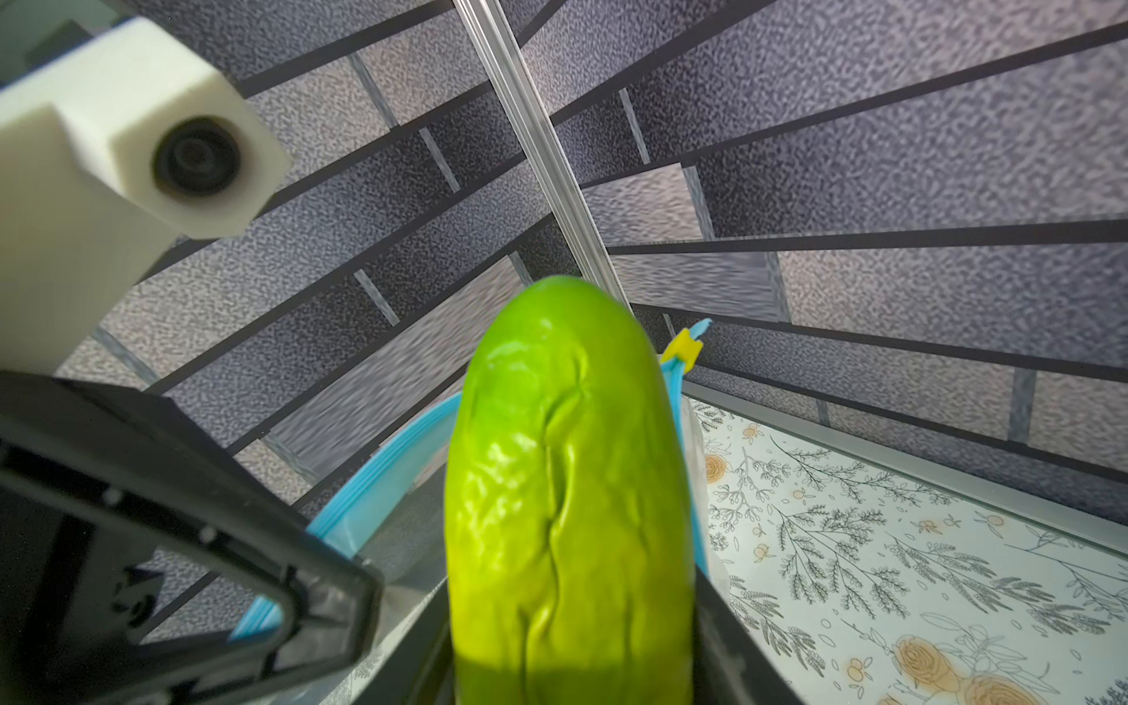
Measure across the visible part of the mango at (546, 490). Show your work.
True size ≈ 4.5 cm
Edges: (445, 490), (688, 490)
Size in the image = 688 - 445 = 243 px
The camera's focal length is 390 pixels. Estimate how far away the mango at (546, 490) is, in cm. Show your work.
Depth = focal length * true size / size in the image = 390 * 4.5 / 243 = 7.2 cm
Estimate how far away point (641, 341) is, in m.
0.08
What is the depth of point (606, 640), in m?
0.07
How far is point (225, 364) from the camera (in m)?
0.40
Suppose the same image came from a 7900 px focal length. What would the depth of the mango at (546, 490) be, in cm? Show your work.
Depth = focal length * true size / size in the image = 7900 * 4.5 / 243 = 146.3 cm
